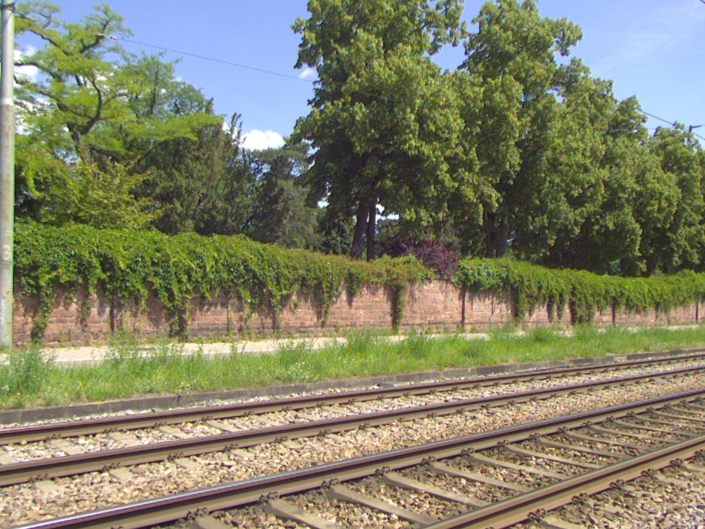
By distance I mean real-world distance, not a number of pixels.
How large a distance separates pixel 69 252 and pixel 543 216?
27.3m

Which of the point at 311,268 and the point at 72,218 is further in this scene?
the point at 311,268

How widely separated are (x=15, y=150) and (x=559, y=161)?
29657 millimetres

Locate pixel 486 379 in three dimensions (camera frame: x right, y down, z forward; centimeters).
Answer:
(248, 207, 1233)

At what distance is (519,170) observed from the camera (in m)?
35.9

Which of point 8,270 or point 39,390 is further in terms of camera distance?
point 8,270

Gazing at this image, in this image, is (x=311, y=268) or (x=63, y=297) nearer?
(x=63, y=297)

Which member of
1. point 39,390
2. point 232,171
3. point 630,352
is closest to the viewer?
point 39,390

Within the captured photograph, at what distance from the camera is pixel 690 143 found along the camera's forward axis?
177 feet

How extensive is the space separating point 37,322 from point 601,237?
35523 mm

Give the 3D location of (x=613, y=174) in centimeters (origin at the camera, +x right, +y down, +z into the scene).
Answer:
(1618, -534, 4282)

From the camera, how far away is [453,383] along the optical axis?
11.6 meters

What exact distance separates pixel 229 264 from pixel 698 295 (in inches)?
1581

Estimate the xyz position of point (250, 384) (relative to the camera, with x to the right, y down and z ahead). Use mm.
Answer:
(-1542, 1744, 9696)

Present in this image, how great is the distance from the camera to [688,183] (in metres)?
52.2

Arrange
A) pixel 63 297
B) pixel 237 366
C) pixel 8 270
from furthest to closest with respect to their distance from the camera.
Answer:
pixel 63 297 → pixel 8 270 → pixel 237 366

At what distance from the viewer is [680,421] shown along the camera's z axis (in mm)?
8908

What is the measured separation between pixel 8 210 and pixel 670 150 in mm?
51138

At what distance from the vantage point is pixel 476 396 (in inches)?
425

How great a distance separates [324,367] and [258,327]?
24.6 ft

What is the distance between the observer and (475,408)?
938 centimetres

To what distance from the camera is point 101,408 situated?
309 inches

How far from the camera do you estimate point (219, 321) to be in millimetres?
17311
